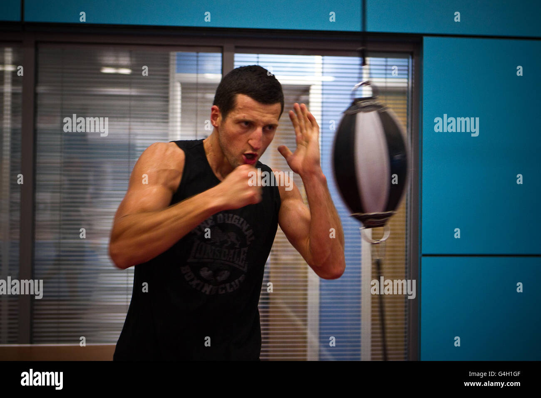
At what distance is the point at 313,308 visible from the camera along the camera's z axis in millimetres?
1895

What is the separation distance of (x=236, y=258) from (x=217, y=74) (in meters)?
1.07

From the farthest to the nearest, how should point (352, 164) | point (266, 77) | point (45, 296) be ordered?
point (45, 296) > point (266, 77) > point (352, 164)

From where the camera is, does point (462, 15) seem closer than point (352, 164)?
No

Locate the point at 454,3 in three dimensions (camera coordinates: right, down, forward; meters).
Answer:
(0.87, -0.92, 1.86)

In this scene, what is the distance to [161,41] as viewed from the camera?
5.99 ft

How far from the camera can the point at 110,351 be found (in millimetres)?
1725

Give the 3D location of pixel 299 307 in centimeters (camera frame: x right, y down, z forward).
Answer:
(14, 52, 189)

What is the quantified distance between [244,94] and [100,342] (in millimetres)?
1413

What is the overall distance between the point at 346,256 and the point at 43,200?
57.3 inches

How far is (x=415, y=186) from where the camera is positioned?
1900 mm

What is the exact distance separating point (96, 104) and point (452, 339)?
1.99 m

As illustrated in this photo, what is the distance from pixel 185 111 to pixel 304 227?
991mm

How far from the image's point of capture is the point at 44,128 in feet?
6.01

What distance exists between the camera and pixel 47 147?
1.83 metres

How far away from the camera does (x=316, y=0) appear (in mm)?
1808

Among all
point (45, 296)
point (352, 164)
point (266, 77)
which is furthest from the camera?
point (45, 296)

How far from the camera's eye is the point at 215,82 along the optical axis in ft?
6.03

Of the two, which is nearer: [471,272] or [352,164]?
[352,164]

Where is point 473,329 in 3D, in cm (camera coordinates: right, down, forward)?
(95, 61, 184)

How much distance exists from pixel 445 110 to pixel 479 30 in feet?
1.38

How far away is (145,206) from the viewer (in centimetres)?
94

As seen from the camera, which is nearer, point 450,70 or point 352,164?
point 352,164
